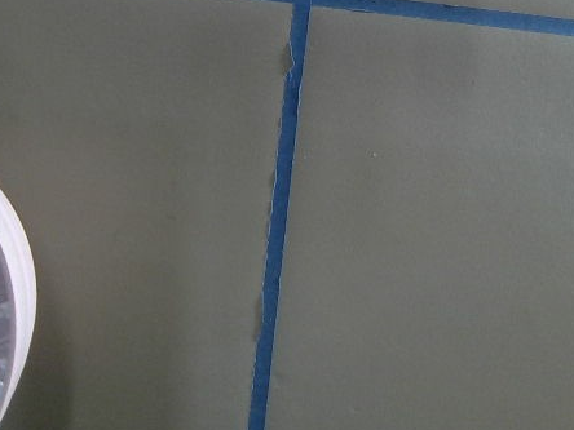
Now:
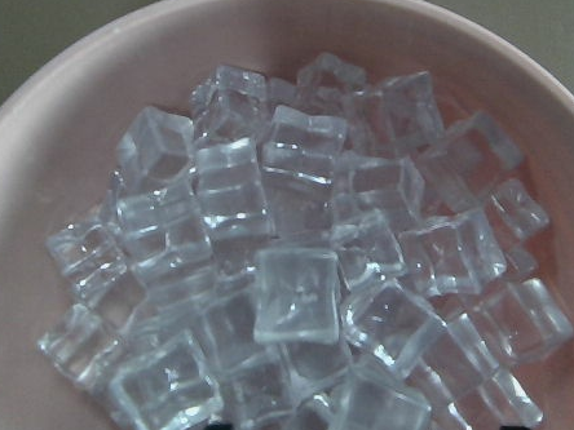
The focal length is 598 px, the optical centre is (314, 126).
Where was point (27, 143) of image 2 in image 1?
out of view
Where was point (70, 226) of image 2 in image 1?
out of view
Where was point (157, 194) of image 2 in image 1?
out of view
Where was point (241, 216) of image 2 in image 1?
out of view
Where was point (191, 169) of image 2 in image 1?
out of view
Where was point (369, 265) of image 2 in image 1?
out of view
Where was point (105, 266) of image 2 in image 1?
out of view
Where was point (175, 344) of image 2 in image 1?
out of view
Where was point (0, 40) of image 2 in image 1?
out of view
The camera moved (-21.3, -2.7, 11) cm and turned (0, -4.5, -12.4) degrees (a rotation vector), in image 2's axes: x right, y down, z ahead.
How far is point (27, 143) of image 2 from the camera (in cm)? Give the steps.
In image 1: out of view, so can't triangulate
Depth ≈ 16.8 cm
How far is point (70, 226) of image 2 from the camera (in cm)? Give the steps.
In image 1: out of view, so can't triangulate
Depth ≈ 20.3 cm
